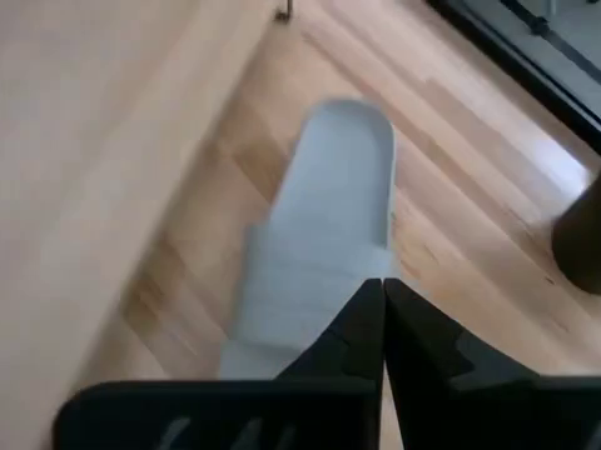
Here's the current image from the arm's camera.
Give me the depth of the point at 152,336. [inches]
11.5in

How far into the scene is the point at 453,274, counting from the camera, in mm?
329mm

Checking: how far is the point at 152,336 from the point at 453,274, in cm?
23.6cm

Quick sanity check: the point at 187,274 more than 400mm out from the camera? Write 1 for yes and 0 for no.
0

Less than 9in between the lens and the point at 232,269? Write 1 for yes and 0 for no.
0

